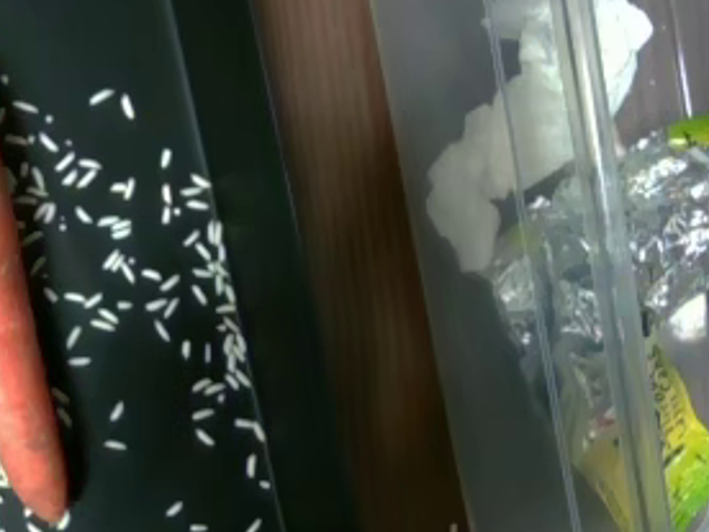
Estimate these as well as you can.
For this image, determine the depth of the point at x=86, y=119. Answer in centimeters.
Close to 23.8 centimeters.
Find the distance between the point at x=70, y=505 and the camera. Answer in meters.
The camera is 0.236 meters from the point at x=70, y=505.
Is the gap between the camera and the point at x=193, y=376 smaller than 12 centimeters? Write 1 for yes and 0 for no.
0
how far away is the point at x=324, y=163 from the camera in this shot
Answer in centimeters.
I'd estimate 27.3 centimeters.
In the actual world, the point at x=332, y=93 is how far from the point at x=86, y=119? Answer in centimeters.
roughly 8.0 centimeters
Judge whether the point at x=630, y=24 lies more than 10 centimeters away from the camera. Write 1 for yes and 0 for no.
1
